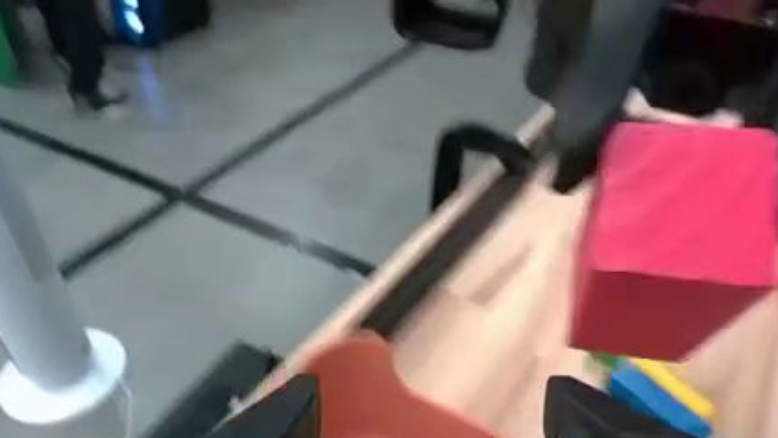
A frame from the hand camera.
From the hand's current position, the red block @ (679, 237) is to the right.
